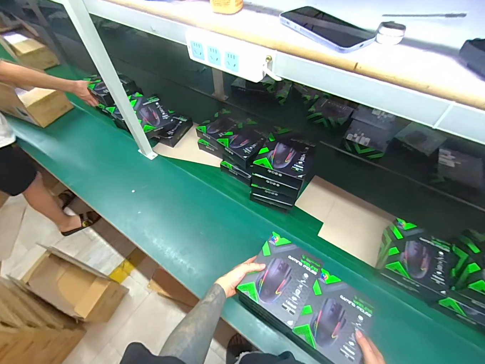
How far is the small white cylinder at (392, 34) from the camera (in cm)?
35.5
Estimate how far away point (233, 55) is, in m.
0.413
